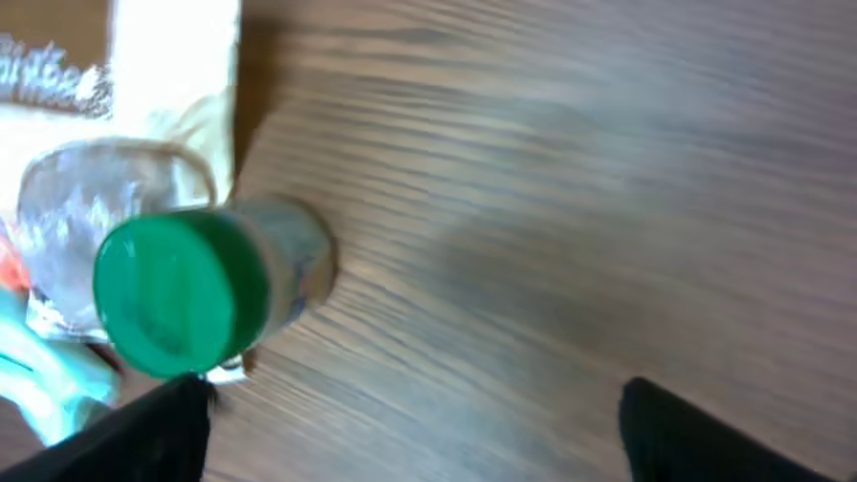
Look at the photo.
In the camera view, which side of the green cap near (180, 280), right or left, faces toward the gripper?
Right
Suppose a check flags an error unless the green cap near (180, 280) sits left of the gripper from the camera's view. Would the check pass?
Yes
